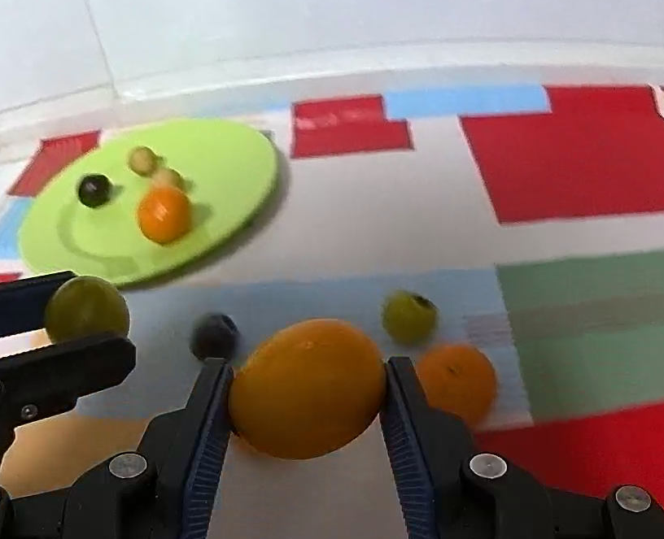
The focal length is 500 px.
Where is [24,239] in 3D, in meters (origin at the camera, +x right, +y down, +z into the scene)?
(-0.241, -0.020, 0.340)

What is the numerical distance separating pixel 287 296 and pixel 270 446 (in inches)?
7.40

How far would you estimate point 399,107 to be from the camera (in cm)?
43.2

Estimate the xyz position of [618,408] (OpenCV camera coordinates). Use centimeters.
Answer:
(14.1, 7.0, 21.2)

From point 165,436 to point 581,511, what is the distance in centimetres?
7.8

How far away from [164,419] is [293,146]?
35.3cm

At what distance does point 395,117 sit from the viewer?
42.8 centimetres

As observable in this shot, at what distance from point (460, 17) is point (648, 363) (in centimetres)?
33.5

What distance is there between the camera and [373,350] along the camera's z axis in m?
0.12

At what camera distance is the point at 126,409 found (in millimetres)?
245

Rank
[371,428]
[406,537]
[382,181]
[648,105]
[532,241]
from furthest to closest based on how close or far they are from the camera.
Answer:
[648,105], [382,181], [532,241], [371,428], [406,537]

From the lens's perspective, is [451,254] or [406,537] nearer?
[406,537]

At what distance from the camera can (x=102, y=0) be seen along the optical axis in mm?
392

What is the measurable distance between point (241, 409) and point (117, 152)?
39.1 cm

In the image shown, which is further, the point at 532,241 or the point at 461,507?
the point at 532,241

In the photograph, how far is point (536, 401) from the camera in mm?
224

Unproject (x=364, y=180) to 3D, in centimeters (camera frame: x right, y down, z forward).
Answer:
(2.5, -6.7, 37.4)

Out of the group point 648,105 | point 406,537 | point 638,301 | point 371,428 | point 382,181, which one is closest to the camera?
point 406,537

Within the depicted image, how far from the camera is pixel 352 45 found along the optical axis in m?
0.43

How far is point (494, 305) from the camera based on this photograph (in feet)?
0.89

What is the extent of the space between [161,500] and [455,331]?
0.21m

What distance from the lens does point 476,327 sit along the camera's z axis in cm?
26.3

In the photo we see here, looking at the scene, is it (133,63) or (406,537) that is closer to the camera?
(406,537)
